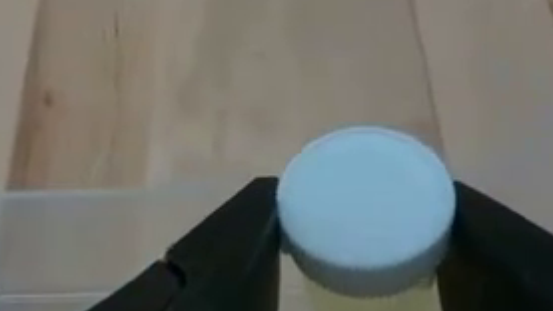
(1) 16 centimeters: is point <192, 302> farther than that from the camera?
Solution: No
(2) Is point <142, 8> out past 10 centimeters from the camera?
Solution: Yes
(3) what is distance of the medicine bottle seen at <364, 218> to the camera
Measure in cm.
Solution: 9.4 centimeters
